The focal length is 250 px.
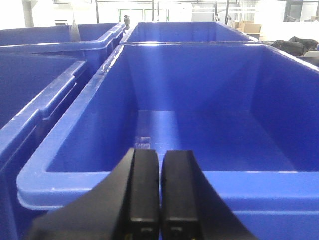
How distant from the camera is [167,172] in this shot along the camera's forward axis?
0.095m

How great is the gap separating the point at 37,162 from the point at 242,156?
0.378 m

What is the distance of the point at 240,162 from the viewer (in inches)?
17.29

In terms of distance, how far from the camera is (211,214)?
7.2cm

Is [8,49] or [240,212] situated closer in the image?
[240,212]

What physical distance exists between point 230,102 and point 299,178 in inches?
18.35

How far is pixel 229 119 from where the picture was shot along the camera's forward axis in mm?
581

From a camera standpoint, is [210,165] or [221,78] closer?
[210,165]

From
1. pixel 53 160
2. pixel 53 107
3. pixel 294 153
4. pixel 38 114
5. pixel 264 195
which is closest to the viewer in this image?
pixel 264 195

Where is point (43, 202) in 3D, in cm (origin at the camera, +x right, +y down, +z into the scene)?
(-6.6, 5.7, 15.2)

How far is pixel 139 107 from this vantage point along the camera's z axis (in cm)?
61.6

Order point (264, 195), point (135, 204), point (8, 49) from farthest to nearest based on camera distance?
point (8, 49)
point (264, 195)
point (135, 204)

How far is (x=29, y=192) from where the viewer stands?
14.9 centimetres

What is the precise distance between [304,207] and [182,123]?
416 mm

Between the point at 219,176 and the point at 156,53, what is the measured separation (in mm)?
443

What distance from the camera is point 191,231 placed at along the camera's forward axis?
7.0 centimetres

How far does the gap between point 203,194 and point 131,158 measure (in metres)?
0.036

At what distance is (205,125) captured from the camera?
55.8 cm

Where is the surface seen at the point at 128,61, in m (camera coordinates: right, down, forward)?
(-0.053, -0.109, 0.571)

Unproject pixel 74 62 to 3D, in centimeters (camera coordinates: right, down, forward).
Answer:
(-14.4, -8.6, 46.4)

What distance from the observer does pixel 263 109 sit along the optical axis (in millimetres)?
543

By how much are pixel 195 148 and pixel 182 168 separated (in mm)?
391
